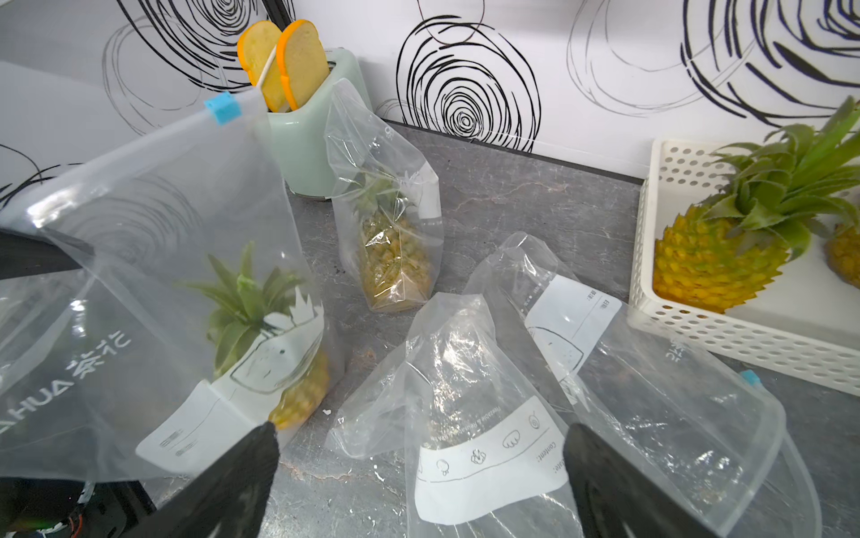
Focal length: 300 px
the zip-top bag at <153, 261> lateral side relative to the gripper: Left
Image vertical correction to aim the fingers at the zip-top bag at <153, 261>: Up
end effector approach offset of the zip-top bag at <153, 261>: 0.097m
